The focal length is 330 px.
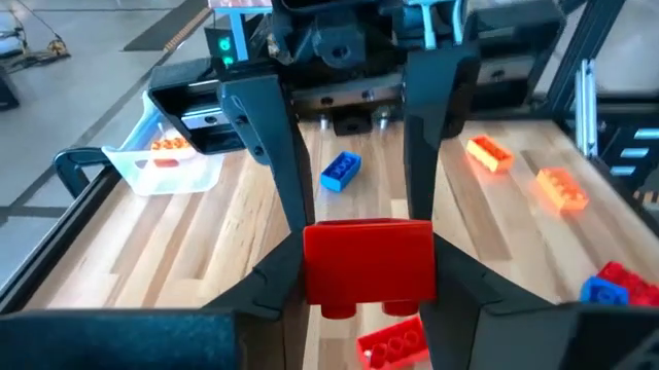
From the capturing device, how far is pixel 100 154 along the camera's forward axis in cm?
48.8

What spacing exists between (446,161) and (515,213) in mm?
128

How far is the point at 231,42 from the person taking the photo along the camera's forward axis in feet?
7.28

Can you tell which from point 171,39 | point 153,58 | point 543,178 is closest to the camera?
point 543,178

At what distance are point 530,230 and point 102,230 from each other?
0.55 metres

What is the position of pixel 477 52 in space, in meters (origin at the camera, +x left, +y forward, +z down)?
(-0.062, 0.141, -0.058)

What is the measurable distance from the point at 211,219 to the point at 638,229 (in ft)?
1.78

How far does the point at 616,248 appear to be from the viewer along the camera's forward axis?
39.2 cm

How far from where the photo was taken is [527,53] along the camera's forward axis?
14.8 centimetres

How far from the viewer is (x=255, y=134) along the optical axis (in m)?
0.15

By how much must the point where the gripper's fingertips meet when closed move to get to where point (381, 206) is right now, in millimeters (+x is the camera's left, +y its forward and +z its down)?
(-57, 344, 6)

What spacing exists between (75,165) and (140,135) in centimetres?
10.0

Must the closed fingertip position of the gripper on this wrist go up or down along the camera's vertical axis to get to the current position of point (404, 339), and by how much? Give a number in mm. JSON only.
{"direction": "down", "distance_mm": 118}

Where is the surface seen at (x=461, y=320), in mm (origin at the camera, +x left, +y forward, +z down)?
(-26, 67, 27)

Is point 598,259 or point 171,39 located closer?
point 598,259

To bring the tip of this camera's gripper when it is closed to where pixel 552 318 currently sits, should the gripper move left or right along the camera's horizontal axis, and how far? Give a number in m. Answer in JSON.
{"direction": "right", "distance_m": 0.019}

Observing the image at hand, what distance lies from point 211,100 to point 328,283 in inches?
4.96

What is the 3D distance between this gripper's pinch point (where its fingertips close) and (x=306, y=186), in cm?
5.7

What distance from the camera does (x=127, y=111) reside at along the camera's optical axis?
243.8 cm

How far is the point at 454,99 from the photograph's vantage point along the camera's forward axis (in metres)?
0.15

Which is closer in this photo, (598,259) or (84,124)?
(598,259)

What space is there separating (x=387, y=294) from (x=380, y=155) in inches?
18.26

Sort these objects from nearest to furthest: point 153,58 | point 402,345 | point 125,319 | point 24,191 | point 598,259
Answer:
point 125,319, point 402,345, point 598,259, point 24,191, point 153,58

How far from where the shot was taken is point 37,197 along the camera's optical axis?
1.78 metres

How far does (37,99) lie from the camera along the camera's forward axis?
103.30 inches

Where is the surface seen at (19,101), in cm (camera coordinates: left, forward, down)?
(245.9, 259.7, -68.3)
